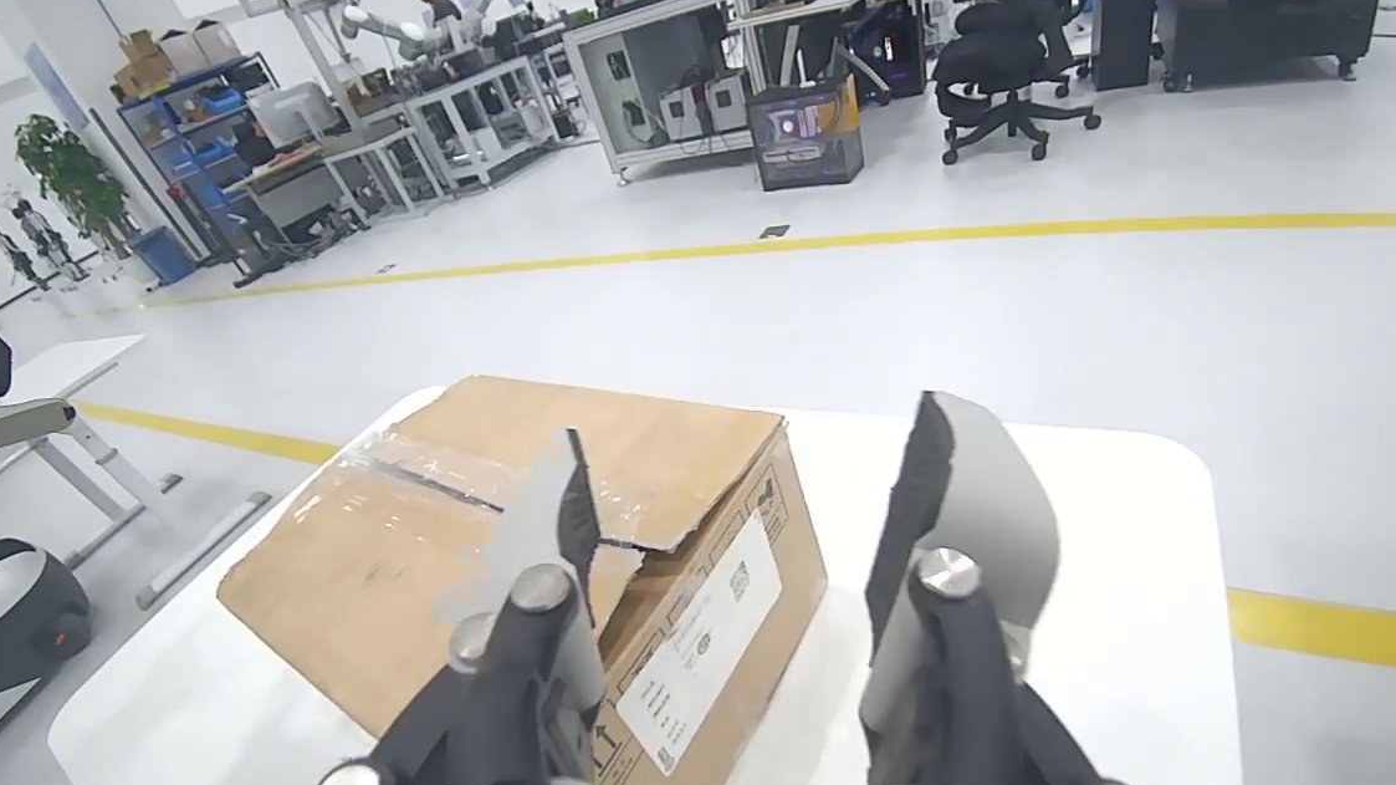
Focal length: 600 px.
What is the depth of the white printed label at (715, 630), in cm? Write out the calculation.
Real size ≈ 12.7 cm
Edge pixels: (640, 744), (770, 548)
Size in pixels = sqrt((770 - 640)^2 + (744 - 548)^2) = 235 px
Depth = focal length * real size / size in pixels = 600 * 12.7 / 235 = 32.4 cm
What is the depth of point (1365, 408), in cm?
115.1
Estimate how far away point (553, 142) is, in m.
5.03
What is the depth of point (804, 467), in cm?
56.6
